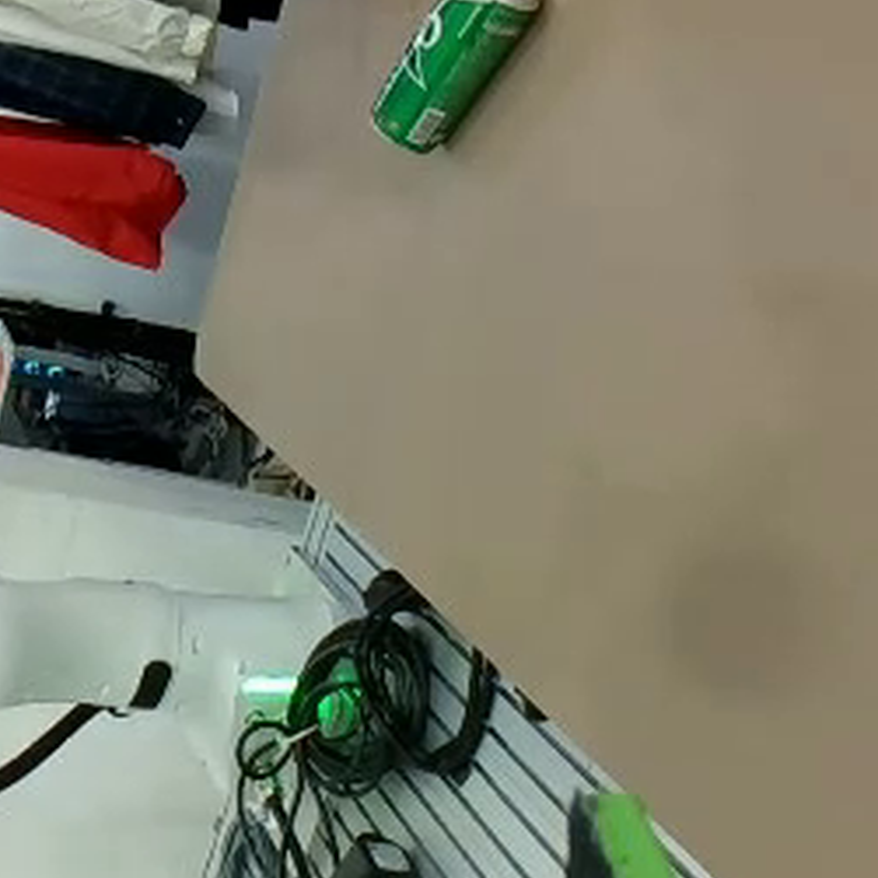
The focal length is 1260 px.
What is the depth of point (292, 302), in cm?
99.8
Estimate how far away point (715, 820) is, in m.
0.471
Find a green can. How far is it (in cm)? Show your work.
Pixel: (484, 12)
Endpoints: (420, 27), (494, 73)
Size in the image = sqrt((494 - 420)^2 + (73 - 27)^2) = 87 px
Actual size: about 5.2 cm
Depth = focal length * actual size / size in the image = 1260 * 5.2 / 87 = 75.3 cm
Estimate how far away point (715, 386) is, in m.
0.518
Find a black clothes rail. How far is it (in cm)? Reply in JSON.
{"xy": [40, 323], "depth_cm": 314.2}
